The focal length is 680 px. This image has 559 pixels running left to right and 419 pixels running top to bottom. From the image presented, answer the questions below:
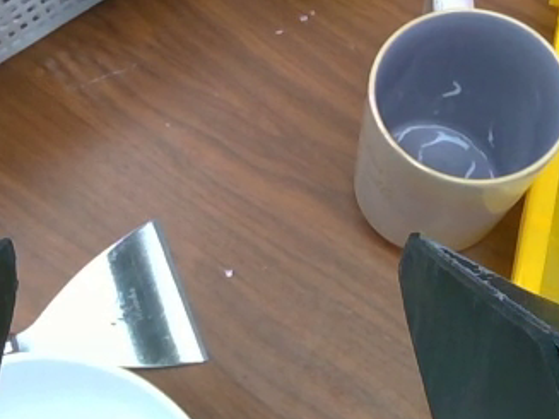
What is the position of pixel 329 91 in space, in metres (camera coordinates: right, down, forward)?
(0.031, -0.075, 0.430)

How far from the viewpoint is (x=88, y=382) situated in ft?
1.008

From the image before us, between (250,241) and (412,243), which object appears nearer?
(412,243)

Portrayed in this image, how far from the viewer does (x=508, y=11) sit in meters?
0.443

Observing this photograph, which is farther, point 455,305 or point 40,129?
point 40,129

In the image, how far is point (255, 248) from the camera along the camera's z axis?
39.8 cm

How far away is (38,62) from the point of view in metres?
0.447

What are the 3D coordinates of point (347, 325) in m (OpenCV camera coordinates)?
(0.037, 0.064, 0.382)

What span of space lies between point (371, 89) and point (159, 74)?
0.621ft

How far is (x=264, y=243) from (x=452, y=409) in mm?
279

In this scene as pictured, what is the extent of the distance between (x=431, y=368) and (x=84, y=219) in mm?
313

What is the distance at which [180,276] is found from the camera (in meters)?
0.395

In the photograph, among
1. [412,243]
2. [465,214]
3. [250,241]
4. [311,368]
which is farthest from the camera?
[250,241]

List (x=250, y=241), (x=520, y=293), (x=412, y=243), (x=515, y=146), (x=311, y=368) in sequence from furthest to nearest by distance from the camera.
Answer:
(x=250, y=241), (x=311, y=368), (x=515, y=146), (x=412, y=243), (x=520, y=293)

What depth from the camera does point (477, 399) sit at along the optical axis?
0.112 meters

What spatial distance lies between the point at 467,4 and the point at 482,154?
9.1 cm

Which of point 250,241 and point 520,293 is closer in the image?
point 520,293

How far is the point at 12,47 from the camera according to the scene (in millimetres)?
429

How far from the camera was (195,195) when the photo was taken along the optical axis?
411mm

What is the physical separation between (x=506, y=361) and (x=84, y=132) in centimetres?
37.1

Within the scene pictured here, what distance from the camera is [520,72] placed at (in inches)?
12.55

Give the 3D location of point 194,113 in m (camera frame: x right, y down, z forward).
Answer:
(-0.056, -0.062, 0.429)

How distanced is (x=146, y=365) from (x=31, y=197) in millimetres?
131
